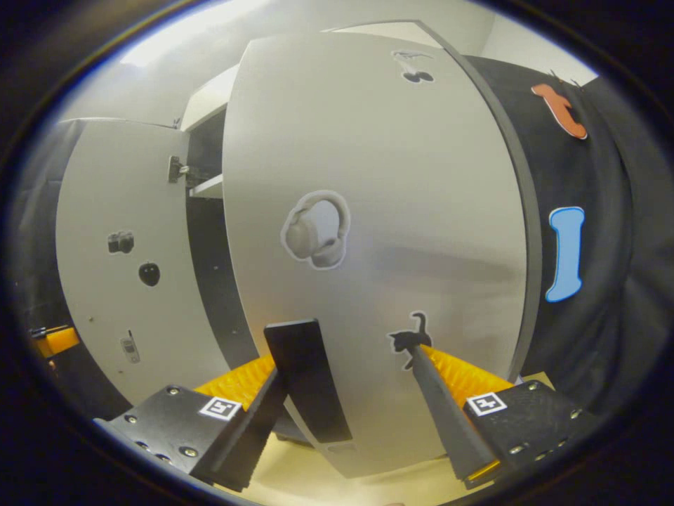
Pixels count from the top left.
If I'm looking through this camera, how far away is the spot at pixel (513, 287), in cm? 16.4 cm
